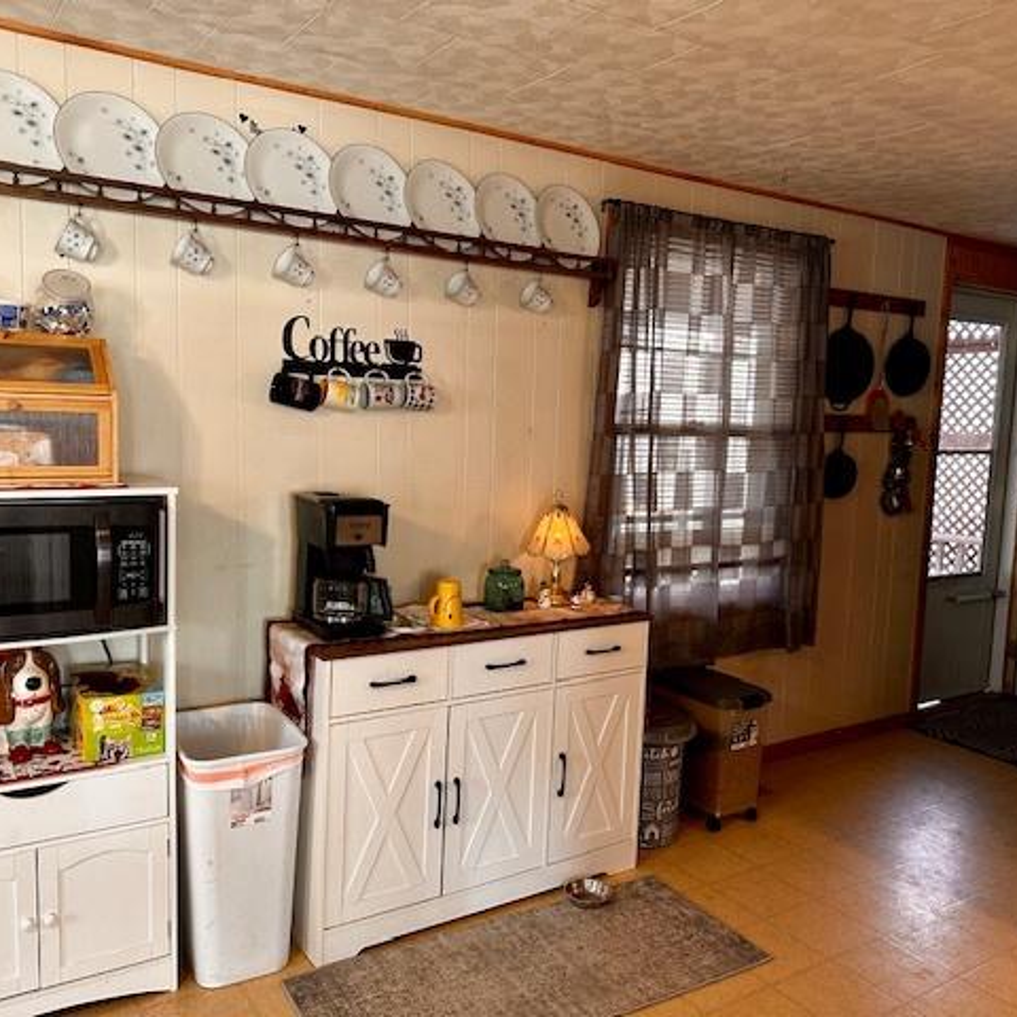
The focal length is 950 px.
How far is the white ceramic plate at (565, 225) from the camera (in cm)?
330.1
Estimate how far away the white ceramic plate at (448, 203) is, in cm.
303.5
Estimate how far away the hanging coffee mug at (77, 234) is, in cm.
244.9
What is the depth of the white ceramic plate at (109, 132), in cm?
250.4
